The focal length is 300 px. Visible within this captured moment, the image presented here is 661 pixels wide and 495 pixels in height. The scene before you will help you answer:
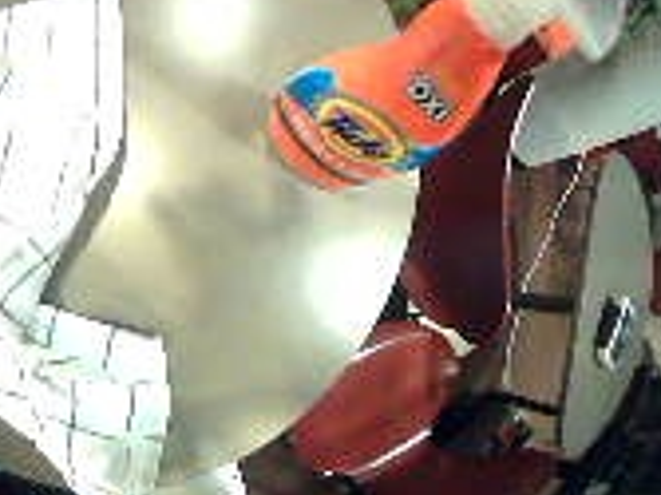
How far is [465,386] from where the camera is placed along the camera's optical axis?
1.661m

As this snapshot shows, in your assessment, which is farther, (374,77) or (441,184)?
(441,184)

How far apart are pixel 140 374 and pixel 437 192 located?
56.5 cm

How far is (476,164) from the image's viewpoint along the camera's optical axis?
501 mm

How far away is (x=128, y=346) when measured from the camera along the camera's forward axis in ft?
0.727

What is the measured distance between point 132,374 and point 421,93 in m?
0.303

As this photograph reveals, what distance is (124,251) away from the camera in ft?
0.758

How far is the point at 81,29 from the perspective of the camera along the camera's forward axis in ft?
0.592

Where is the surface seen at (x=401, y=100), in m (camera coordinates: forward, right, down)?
(0.140, 0.039, -0.073)

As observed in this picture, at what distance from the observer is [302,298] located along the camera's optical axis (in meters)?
0.296

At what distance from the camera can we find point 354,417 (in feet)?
2.614

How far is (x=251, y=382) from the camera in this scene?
0.281 m

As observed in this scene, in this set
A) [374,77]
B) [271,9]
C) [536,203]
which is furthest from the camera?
[536,203]

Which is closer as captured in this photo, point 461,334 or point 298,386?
point 298,386

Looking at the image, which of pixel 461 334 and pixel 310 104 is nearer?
pixel 310 104

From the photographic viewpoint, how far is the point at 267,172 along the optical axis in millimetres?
277

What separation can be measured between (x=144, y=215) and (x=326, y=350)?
21.7 centimetres

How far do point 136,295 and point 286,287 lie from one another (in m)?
0.138

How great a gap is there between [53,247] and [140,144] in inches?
4.76

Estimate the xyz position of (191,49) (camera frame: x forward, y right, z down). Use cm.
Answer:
(23.7, -14.3, -19.7)

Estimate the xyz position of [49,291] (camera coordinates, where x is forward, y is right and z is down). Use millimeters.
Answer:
(204, -245, 61)

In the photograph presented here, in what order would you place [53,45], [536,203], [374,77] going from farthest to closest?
1. [536,203]
2. [53,45]
3. [374,77]

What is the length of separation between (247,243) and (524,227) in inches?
73.46
